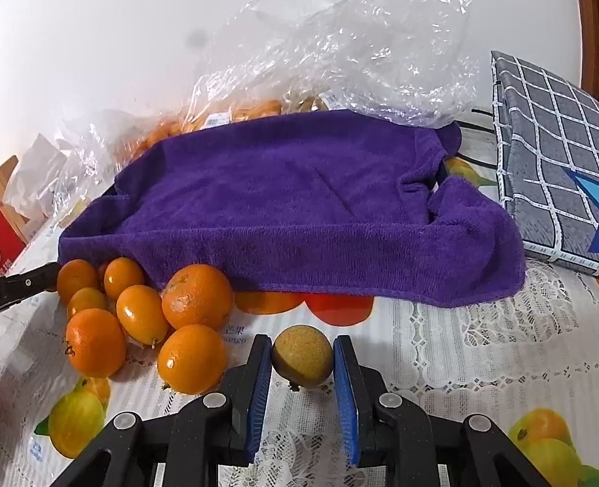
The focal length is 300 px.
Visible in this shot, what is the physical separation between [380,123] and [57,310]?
35.3 cm

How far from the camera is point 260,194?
250 mm

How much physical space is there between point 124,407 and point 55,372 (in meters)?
0.09

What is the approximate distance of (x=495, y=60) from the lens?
0.27 meters

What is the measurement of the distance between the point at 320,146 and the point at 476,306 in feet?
0.74

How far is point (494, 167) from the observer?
0.773 feet

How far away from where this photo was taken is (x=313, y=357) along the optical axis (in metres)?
0.11

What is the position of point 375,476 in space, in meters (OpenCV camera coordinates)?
(0.030, 0.091, 0.088)

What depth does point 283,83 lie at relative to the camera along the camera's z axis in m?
0.39

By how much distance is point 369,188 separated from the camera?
22.5 cm

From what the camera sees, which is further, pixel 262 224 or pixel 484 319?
pixel 262 224

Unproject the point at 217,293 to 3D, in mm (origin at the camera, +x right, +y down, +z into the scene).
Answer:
(-43, 26, 151)

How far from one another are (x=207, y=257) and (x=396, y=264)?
0.11 m

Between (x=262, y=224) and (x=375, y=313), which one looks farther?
(x=262, y=224)

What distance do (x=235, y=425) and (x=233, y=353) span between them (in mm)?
84

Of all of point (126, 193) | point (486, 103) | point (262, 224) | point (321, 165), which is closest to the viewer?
point (262, 224)

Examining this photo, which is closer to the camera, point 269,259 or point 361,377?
point 361,377

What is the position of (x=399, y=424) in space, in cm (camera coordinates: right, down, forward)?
(2.6, 4.6, 6.2)

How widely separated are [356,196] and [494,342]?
14.2cm

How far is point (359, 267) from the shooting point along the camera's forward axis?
0.496ft

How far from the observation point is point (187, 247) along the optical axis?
0.17 meters

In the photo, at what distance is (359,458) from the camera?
0.06 metres

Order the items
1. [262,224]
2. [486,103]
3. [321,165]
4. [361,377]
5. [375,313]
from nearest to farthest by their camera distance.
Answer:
1. [361,377]
2. [375,313]
3. [262,224]
4. [321,165]
5. [486,103]
